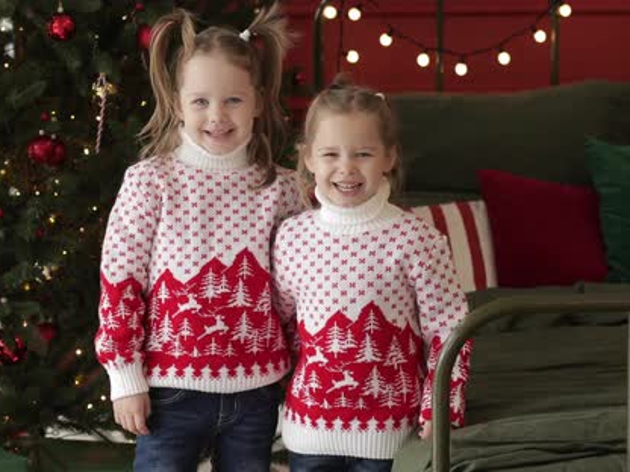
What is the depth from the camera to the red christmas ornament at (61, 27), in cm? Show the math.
Opposite edges: (61, 12), (61, 39)
Physical span parallel to the image plane ≈ 6.4 cm
Span in pixels = 39 − 12 = 27 px
Focal length ≈ 1390 px
Distance = focal length × physical span / span in pixels = 1390 × 6.4 / 27 = 329.5 cm
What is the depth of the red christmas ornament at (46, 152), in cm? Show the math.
Opposite edges: (27, 150), (65, 150)
Physical span parallel to the image plane ≈ 8.9 cm
Span in pixels = 65 − 27 = 38 px
Distance = focal length × physical span / span in pixels = 1390 × 8.9 / 38 = 325.6 cm
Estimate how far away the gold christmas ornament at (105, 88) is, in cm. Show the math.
Opposite edges: (96, 78), (115, 94)
Physical span parallel to the image plane ≈ 5.7 cm
Span in pixels = √((115 − 96)² + (94 − 78)²) = 25 px
Distance = focal length × physical span / span in pixels = 1390 × 5.7 / 25 = 316.9 cm
